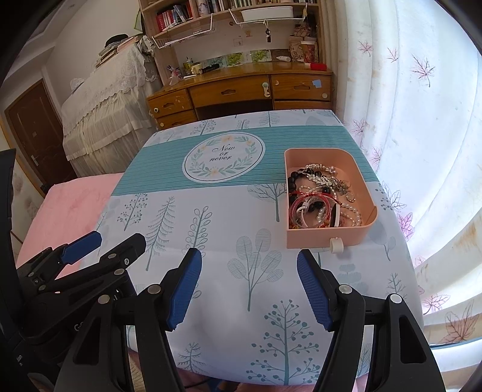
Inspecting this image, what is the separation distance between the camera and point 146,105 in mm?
1086

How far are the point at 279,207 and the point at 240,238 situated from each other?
0.082 meters

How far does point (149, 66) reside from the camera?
3.111 feet

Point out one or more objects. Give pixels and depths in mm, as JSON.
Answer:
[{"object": "peach plastic drawer-tray", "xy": [361, 181], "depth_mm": 257}]

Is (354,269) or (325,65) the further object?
(325,65)

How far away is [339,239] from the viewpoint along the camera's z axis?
0.218 metres

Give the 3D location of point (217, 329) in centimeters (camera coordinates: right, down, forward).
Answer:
(-4.0, 15.7, 19.8)

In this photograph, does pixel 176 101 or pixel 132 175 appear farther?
pixel 176 101

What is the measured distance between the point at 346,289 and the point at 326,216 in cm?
21.1

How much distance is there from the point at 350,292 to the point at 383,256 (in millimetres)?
215

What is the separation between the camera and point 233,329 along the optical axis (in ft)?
0.643

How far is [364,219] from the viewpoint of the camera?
0.254m

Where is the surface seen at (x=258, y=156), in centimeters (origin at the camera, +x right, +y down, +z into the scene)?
(2.2, -11.5, 40.3)

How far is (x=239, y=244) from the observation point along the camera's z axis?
0.899 ft

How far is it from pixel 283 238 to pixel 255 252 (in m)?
0.046

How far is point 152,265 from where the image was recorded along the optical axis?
272 millimetres

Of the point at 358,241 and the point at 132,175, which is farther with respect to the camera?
the point at 132,175

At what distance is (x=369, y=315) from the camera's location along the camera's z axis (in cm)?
5.9
